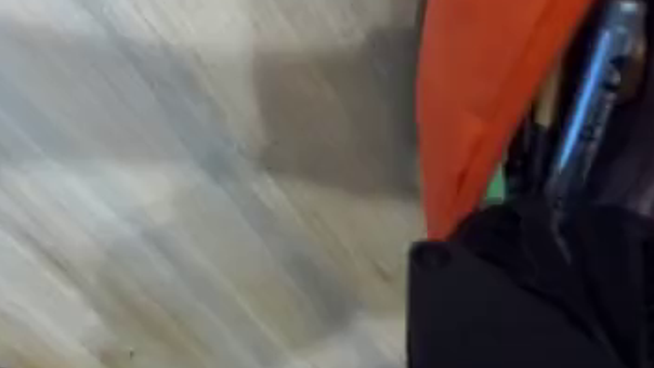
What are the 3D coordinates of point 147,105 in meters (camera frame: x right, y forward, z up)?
(-0.074, 0.290, 0.033)

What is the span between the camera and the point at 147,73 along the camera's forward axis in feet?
0.93

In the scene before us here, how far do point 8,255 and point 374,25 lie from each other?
0.20 m

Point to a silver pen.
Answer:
(601, 88)

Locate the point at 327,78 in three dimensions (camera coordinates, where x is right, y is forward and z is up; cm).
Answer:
(0.1, 28.4, 4.4)

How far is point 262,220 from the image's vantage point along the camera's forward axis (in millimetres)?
323

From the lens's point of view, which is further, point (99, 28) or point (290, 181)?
point (290, 181)

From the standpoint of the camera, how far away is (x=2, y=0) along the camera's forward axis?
266mm

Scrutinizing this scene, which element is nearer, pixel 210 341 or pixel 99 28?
pixel 99 28

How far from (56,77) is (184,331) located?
14.6 centimetres

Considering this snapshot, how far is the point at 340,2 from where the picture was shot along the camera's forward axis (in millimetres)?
267

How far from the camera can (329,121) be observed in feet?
0.97

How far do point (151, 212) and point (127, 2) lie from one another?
0.322ft

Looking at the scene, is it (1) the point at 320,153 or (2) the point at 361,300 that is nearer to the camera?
(1) the point at 320,153

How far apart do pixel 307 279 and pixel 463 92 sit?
0.16m

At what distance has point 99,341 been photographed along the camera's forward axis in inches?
14.27

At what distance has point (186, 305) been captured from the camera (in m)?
0.35

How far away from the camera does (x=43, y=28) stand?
0.27 metres
